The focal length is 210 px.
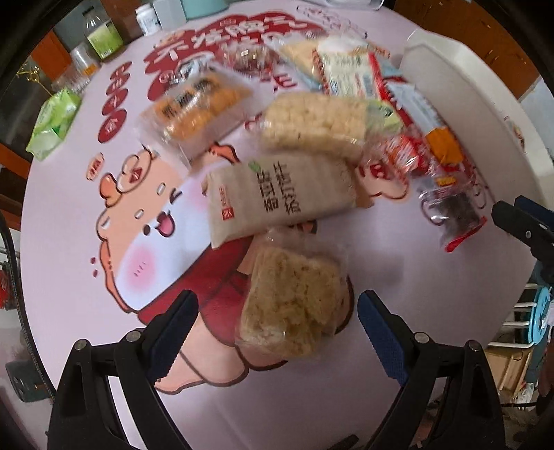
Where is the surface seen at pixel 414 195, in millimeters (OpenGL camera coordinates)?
(134, 38, -172)

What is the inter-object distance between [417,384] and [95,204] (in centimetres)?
29.6

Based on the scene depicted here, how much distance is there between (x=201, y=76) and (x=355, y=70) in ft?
0.529

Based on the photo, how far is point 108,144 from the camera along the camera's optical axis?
195 millimetres

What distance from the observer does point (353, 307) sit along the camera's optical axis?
0.153 metres

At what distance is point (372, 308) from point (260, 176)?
0.401ft

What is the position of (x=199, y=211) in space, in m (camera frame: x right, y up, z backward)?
(-0.064, 0.020, -0.172)

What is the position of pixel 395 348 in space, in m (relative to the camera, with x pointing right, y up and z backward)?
(0.047, -0.044, -0.065)

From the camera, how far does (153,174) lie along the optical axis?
0.182 metres

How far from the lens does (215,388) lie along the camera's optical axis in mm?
140

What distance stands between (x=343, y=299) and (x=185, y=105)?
0.210 meters

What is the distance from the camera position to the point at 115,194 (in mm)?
179

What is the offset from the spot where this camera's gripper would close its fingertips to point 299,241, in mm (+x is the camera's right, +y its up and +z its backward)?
(17, 30, -21)

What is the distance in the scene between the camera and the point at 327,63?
0.163m

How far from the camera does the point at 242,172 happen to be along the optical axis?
16.3 cm

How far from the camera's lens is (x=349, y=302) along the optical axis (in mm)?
154

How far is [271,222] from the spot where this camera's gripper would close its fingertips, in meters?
0.050

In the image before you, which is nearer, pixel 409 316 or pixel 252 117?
pixel 409 316

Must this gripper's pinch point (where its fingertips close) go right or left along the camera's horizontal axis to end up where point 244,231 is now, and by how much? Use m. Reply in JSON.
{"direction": "left", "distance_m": 0.022}

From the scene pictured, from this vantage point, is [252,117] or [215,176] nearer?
[215,176]

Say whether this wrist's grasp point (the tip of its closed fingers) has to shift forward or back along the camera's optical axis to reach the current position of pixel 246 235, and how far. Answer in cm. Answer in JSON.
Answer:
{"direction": "forward", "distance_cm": 2.8}

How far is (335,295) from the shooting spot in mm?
128

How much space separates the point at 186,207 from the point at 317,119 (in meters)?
0.131

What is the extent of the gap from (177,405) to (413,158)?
30.8 cm
